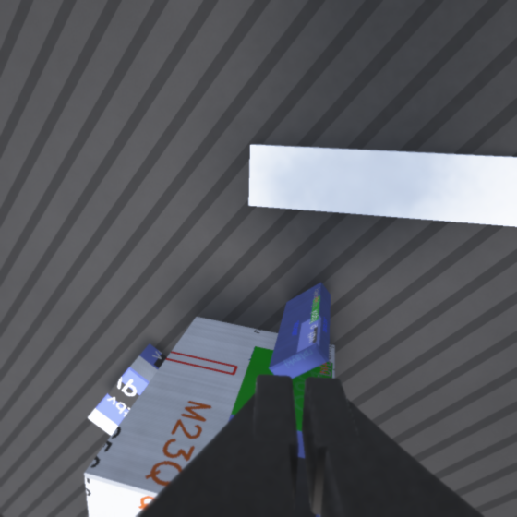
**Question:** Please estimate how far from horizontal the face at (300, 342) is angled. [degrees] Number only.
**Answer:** 90

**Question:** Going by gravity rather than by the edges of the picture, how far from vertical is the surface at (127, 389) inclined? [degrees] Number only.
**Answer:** 90

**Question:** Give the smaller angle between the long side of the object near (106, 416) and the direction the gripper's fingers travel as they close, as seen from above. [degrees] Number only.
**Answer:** 53

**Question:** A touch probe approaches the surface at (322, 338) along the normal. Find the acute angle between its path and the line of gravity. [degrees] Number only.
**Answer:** 90

